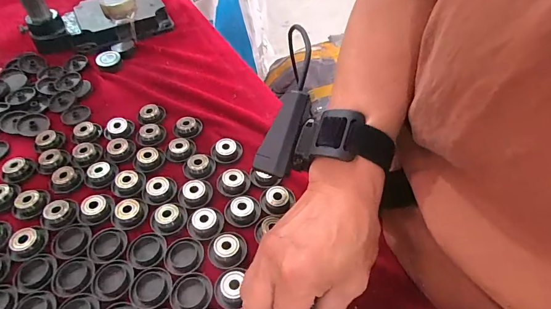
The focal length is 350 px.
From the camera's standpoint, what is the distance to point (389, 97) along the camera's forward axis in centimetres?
22.7

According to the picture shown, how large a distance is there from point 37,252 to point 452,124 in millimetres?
340

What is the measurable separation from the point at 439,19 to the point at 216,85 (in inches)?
12.65

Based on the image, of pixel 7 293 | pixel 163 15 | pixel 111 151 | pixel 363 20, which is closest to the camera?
pixel 363 20

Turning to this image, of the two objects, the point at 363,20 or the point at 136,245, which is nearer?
the point at 363,20

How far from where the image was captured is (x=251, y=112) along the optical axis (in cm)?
41.2

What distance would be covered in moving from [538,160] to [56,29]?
594mm

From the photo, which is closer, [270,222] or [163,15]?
[270,222]

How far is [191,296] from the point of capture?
272 millimetres

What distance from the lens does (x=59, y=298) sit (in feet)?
0.899

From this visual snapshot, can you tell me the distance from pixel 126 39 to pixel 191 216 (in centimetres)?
34.9

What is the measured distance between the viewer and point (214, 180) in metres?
0.349

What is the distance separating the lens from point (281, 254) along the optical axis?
0.204 meters

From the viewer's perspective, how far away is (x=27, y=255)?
0.988 feet

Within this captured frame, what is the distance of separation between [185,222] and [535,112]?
273 millimetres

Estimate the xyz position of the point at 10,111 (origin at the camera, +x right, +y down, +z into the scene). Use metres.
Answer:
(-0.319, -0.052, 0.416)

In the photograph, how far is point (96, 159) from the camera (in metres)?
0.370

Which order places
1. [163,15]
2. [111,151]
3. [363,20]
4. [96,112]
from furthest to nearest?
1. [163,15]
2. [96,112]
3. [111,151]
4. [363,20]

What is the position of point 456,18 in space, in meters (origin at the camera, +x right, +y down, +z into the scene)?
(0.082, -0.062, 0.157)

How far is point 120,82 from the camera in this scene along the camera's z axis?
18.00 inches

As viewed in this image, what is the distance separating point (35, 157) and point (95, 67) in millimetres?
159

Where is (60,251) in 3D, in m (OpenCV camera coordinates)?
(-0.188, 0.085, 0.302)

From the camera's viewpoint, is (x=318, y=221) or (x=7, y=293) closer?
(x=318, y=221)
